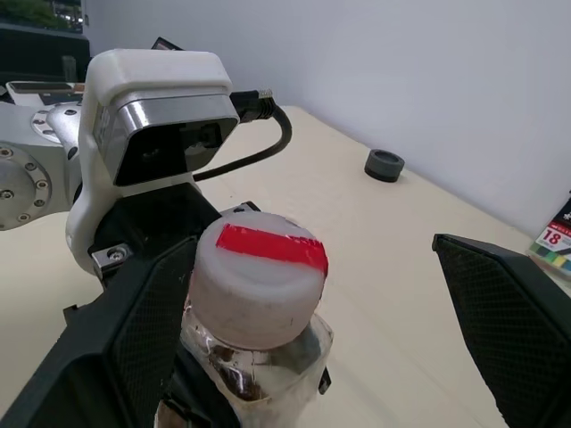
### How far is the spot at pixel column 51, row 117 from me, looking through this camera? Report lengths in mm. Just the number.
183

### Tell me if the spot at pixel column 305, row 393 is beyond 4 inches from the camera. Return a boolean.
True

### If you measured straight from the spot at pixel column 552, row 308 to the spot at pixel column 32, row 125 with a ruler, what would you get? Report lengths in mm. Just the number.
220

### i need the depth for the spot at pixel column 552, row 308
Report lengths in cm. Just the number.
6.2

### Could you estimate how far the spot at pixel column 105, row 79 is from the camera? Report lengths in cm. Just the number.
10.5

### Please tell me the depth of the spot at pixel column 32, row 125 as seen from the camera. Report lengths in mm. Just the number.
178

